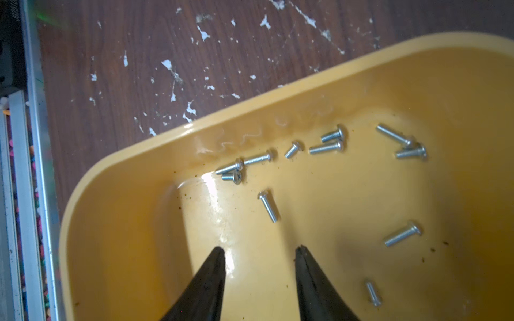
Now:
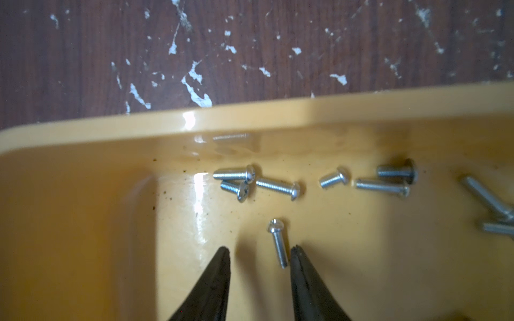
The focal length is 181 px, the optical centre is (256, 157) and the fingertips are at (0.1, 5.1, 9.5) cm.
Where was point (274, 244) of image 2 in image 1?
[264, 207]
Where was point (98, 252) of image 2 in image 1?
[147, 246]
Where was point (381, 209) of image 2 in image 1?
[331, 164]
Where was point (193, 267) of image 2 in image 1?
[214, 242]
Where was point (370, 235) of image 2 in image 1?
[328, 183]
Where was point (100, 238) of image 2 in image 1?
[147, 235]
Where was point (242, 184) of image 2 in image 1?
[235, 171]
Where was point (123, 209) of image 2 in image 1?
[159, 213]
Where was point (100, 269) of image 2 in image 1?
[150, 258]
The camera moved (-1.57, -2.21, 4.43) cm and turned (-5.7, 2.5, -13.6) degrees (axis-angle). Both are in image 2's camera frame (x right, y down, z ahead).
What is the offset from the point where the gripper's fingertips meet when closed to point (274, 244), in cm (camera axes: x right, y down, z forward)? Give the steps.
In image 1: (264, 207)
Lens distortion: small
With the camera's turn undone = (264, 207) rotated by (5.7, -2.5, 13.6) degrees = (246, 188)
Disparity in y = 188 - 244 = -56 px
Pixels from centre = 188 - 157 = 31 px
Depth = (focal length * move down - pixels from centre * move ahead) / disparity = (181 * (-2.21) - 31 * 4.43) / (-56) = (-400.01 - 137.33) / (-56) = -537.34 / (-56) = 9.6 cm
Right of the camera ~ 0.9 cm
Down from the camera ~ 4.3 cm
Offset = (right, down, depth) - fingertips = (0.9, 4.3, 9.6) - (0.1, 5.1, 9.5) = (0.8, -0.8, 0.1) cm
Between the fingers? yes
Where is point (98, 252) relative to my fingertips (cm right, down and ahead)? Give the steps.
In image 1: (147, 246)
Lens distortion: small
With the camera's turn undone = (147, 246) rotated by (5.7, -2.5, 13.6) degrees = (124, 199)
Disparity in y = 199 - 252 = -53 px
Pixels from centre = 199 - 157 = 42 px
Depth = (focal length * move down - pixels from centre * move ahead) / disparity = (181 * (-2.21) - 42 * 4.43) / (-53) = (-400.01 - 186.06) / (-53) = -586.07 / (-53) = 11.1 cm
Right of the camera ~ -9.8 cm
Down from the camera ~ 5.5 cm
Offset = (right, down, depth) - fingertips = (-9.8, 5.5, 11.1) - (0.1, 5.1, 9.5) = (-9.9, 0.4, 1.6) cm
Between the fingers? no
